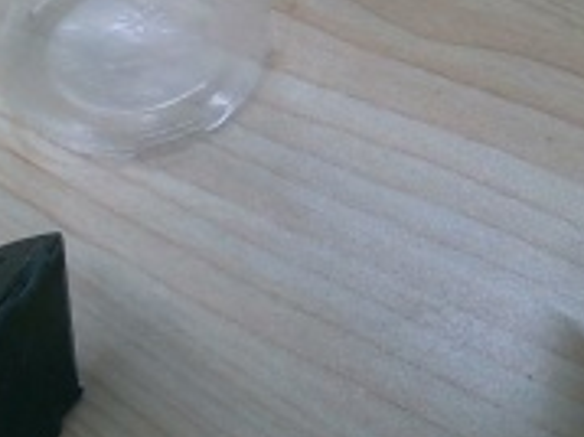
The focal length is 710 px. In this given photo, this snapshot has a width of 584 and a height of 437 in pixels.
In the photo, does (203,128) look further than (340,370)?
Yes

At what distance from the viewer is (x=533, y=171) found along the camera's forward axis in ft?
0.394

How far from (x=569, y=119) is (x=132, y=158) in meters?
0.077

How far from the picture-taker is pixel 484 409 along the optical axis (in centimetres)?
10.1

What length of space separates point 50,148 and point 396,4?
0.071 metres

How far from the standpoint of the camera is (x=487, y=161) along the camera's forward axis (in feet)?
0.397

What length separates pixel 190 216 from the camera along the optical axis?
11.5 centimetres

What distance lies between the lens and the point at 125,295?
108 millimetres

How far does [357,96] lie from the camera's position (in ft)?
0.419

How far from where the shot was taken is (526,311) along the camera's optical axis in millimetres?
108

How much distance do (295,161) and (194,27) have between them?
3.3 centimetres

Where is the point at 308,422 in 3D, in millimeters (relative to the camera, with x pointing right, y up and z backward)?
(2, -29, -99)

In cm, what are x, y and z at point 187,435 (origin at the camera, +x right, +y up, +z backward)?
(-1.5, -3.0, -9.8)

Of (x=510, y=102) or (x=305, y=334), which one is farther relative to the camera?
(x=510, y=102)

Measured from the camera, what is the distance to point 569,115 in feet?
0.413

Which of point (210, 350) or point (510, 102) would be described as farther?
point (510, 102)

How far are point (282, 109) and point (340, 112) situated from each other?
0.010m

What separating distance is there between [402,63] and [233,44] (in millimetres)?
31

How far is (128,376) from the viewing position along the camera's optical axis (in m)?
0.102

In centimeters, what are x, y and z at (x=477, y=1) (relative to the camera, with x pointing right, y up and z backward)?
(3.6, 4.3, -13.9)
